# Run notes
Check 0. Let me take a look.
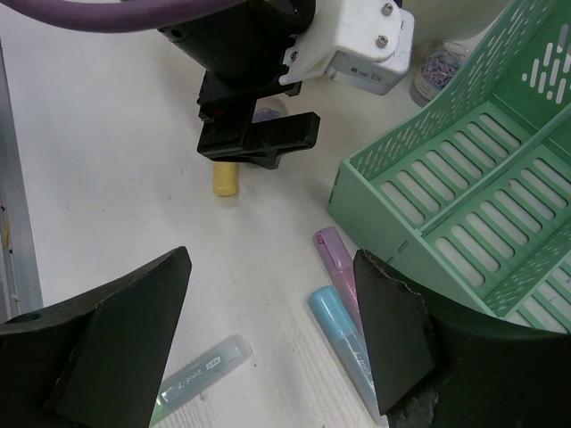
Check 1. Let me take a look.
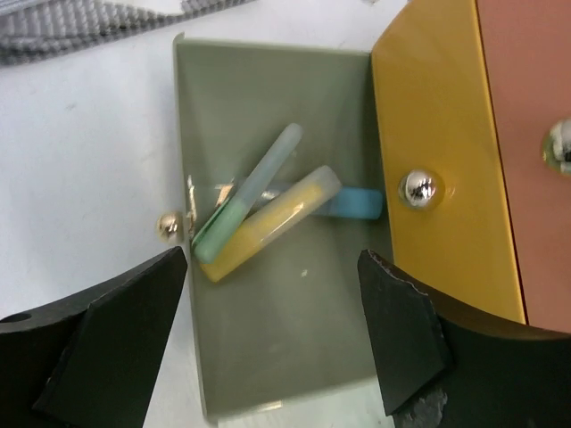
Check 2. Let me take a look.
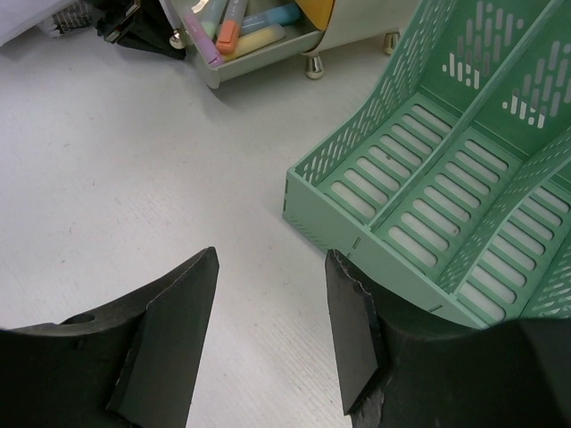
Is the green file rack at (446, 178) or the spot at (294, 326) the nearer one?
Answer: the spot at (294, 326)
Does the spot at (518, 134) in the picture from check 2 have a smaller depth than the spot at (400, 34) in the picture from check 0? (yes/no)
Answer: no
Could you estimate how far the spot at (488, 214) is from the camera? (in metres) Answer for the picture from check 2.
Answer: 0.360 m
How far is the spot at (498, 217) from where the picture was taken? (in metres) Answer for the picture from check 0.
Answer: 0.361 m
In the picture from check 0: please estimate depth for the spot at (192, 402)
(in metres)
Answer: 0.280 m
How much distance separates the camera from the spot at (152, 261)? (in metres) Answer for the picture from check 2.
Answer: 0.344 m
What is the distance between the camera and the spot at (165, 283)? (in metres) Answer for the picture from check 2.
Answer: 0.103 m
